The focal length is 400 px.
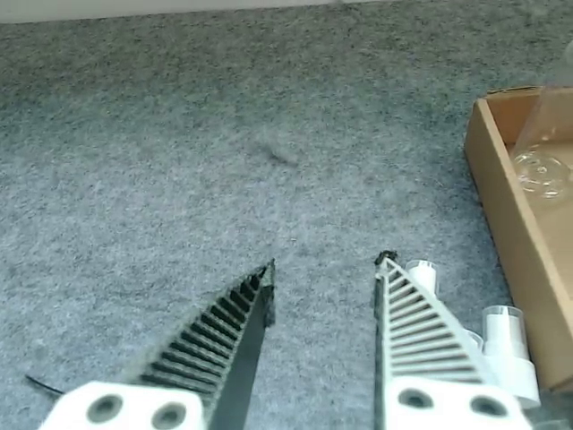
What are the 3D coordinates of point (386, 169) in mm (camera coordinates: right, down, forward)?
(65, -29, 262)

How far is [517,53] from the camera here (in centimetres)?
30.8

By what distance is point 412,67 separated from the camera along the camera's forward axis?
1.028 ft

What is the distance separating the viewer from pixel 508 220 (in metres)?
0.204

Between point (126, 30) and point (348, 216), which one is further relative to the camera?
point (126, 30)

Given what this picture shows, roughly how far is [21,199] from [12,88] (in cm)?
14.1

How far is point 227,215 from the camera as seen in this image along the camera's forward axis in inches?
10.14

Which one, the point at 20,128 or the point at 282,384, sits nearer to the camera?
the point at 282,384

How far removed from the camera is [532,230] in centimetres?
18.2

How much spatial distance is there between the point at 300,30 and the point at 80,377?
311 millimetres

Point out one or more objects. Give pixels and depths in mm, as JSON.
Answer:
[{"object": "box", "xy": [500, 206], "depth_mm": 211}]

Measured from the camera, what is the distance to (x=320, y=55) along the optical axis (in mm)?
336

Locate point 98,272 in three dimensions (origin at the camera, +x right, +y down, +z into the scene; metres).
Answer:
(-0.113, 0.036, 0.246)

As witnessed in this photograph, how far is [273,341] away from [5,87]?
34.4 centimetres

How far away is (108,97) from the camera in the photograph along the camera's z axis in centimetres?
33.9

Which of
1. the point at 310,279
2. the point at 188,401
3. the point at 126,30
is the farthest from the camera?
the point at 126,30

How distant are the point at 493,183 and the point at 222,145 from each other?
177 mm

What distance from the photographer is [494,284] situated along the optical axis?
0.212 m
